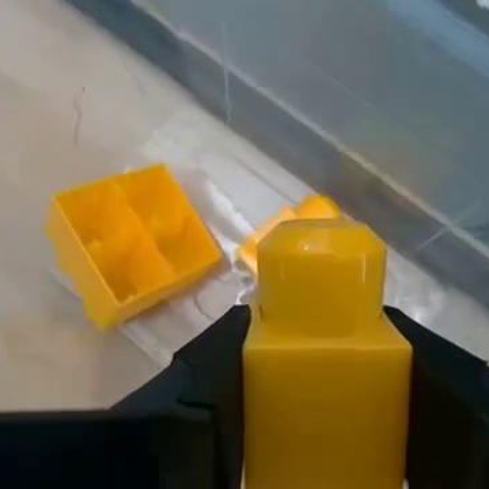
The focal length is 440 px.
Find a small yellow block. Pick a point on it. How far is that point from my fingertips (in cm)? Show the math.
Where the fingertips would meet: pixel (324, 322), depth ≈ 10.9 cm
Small yellow block: pixel (125, 230), depth ≈ 22.7 cm
Ahead = object depth - fingertip depth = 22.7 - 10.9 = 11.8 cm
Right of the fingertips ≈ -9.1 cm
Down from the fingertips ≈ -2.7 cm
Distance = sqrt(ahead^2 + right^2 + down^2) = sqrt(11.8^2 + (-9.1)^2 + (-2.7)^2) = 15.1 cm
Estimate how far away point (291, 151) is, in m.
0.275
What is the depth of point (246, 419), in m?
0.081
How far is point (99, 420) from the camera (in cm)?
3.5
